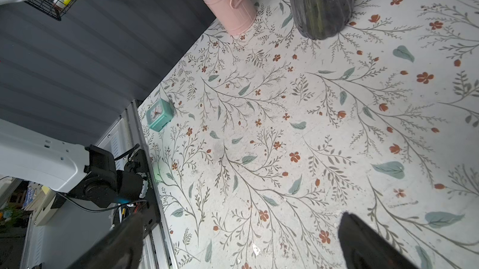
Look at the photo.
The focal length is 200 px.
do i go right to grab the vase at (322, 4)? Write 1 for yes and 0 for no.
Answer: 1
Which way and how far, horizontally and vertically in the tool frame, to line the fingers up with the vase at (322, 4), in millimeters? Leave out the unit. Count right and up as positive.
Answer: (121, 85)
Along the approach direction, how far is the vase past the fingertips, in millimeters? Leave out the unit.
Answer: 296
